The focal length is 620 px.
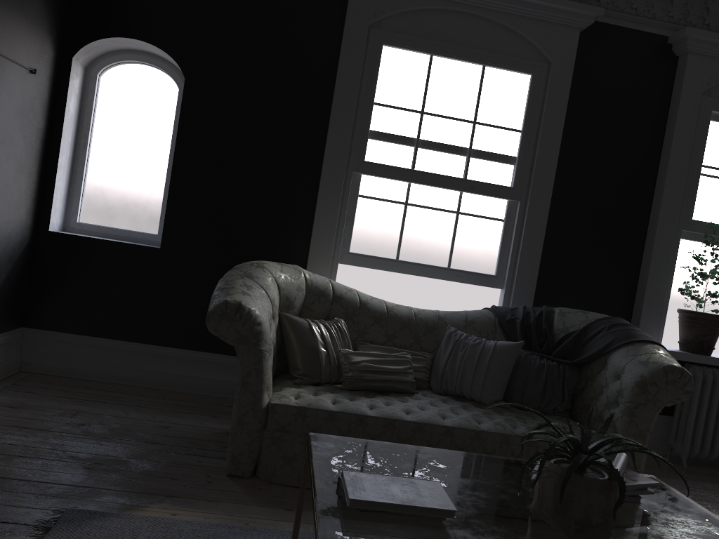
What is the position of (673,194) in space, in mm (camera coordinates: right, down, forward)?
(2571, -714, 5094)

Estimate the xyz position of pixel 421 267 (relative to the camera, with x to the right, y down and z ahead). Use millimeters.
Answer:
(497, -119, 4982)

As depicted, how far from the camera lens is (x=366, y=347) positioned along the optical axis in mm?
4191

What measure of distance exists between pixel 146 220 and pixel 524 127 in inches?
124

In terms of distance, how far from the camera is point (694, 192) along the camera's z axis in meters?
5.14

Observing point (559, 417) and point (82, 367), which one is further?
point (82, 367)

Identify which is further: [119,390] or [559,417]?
[119,390]

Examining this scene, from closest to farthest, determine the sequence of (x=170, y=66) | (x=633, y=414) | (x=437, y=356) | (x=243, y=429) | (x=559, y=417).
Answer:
(x=243, y=429), (x=633, y=414), (x=559, y=417), (x=437, y=356), (x=170, y=66)

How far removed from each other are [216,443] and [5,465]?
116 cm

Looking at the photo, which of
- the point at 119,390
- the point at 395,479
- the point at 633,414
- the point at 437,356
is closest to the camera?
the point at 395,479

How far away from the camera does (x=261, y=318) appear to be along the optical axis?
3.34 m

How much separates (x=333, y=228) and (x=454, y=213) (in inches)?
39.2

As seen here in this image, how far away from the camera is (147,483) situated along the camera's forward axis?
121 inches

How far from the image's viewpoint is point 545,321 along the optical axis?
172 inches

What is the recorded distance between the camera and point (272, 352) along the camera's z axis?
3548mm

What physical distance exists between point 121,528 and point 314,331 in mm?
1656

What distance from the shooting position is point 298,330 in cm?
387

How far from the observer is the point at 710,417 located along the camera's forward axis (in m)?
5.00

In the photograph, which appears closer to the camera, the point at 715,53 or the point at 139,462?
the point at 139,462

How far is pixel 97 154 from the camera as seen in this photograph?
504 centimetres

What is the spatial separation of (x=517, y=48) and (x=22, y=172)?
149 inches

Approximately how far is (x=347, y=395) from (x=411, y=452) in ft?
4.33

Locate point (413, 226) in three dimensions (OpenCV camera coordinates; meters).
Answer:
(0.44, -0.45, 4.98)
